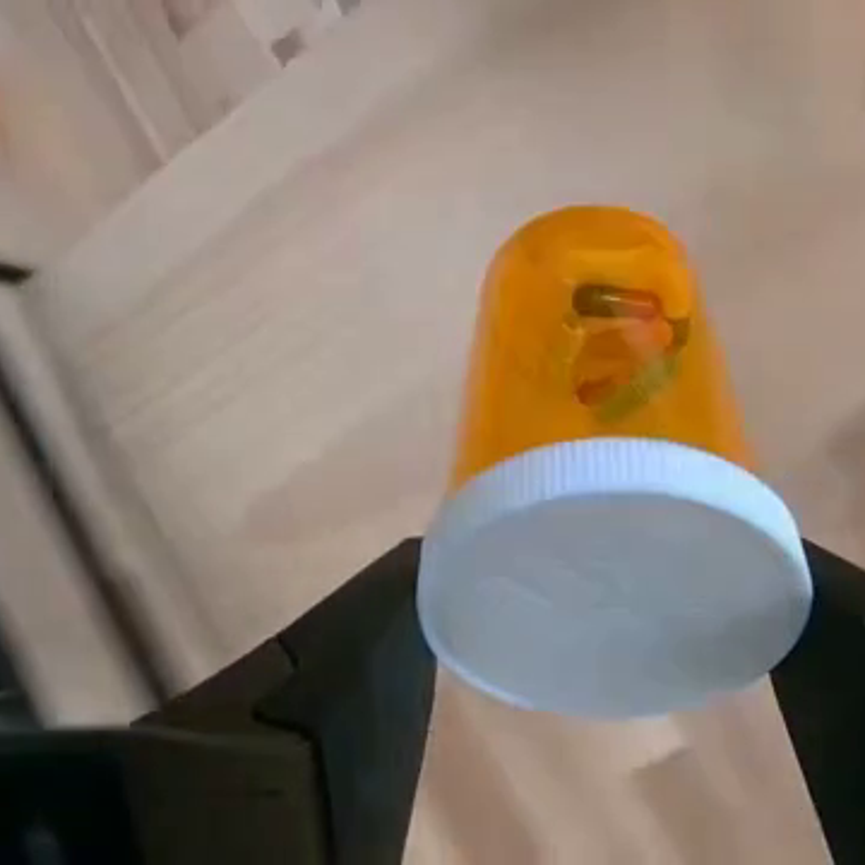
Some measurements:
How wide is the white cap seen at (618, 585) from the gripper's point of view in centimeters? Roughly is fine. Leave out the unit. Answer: 4
